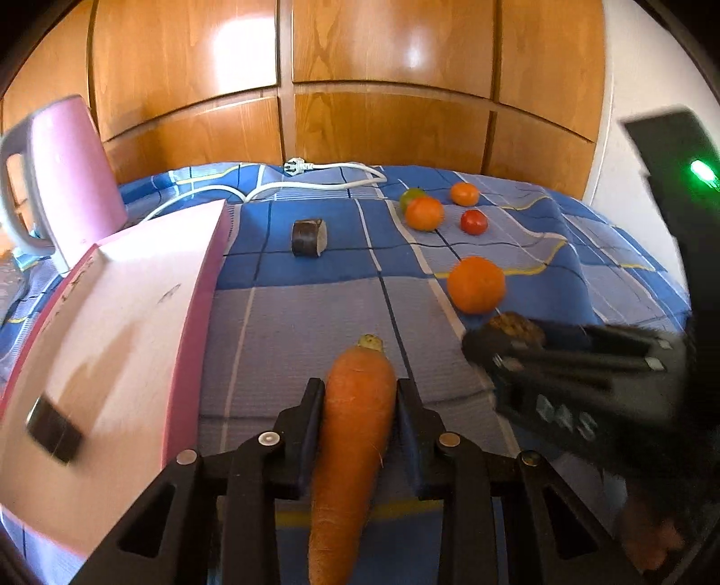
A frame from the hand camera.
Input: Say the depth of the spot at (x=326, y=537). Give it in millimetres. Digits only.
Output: 71
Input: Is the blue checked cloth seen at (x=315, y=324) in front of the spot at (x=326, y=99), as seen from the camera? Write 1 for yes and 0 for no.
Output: 1
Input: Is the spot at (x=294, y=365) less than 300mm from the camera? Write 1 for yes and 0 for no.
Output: 1
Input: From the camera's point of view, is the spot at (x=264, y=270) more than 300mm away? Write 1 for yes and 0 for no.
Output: 0
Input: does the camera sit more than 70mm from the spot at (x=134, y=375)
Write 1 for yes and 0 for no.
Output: 1
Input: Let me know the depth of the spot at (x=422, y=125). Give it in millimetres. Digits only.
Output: 402
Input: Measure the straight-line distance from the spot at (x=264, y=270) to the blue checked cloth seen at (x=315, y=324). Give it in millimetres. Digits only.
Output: 75
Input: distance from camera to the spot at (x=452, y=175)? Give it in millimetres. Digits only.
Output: 414
